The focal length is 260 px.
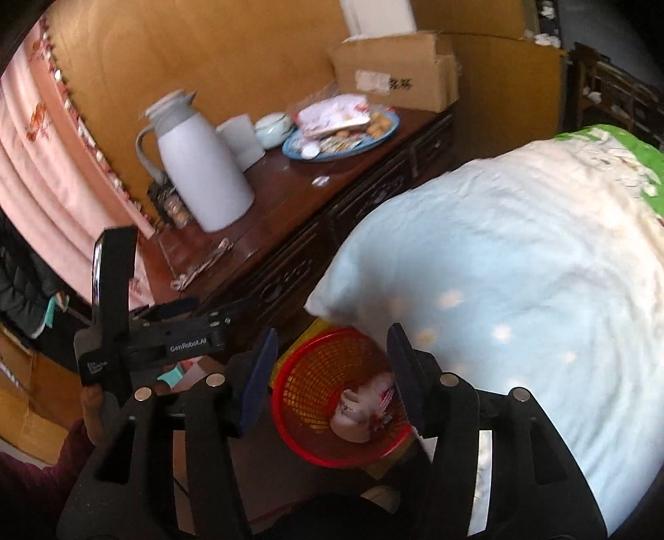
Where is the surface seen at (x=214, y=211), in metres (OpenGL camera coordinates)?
(-0.244, 0.109, -0.475)

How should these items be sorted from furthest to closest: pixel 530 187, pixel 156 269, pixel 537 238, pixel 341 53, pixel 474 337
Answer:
pixel 341 53 > pixel 156 269 > pixel 530 187 > pixel 537 238 > pixel 474 337

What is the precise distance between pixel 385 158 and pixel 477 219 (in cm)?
42.0

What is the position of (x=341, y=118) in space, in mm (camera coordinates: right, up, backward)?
(20, 360, -555)

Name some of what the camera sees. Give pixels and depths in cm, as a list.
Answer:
- wrappers (357, 411): 36.0 cm

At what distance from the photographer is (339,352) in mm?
413

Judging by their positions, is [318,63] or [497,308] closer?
[497,308]

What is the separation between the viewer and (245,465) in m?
0.58

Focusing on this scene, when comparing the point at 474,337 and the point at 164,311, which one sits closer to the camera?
the point at 474,337

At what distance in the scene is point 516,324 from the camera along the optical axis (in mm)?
142

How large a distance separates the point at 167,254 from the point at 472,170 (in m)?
0.63

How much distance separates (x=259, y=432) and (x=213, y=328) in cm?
69.0

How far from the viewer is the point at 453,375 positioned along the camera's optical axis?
0.08 m

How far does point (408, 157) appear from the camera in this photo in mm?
637

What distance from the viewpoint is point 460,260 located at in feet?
0.62

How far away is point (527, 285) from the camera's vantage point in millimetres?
155

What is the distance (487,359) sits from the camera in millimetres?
140

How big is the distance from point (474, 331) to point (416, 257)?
0.08 metres
